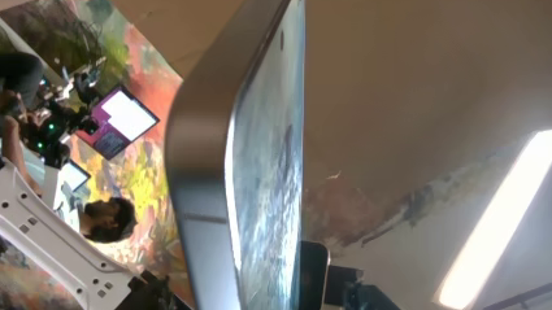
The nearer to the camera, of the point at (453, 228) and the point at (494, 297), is the point at (494, 297).
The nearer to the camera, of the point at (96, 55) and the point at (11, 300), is the point at (96, 55).
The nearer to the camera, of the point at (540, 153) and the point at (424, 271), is the point at (540, 153).
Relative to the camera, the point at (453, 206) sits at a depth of 2.61 m.
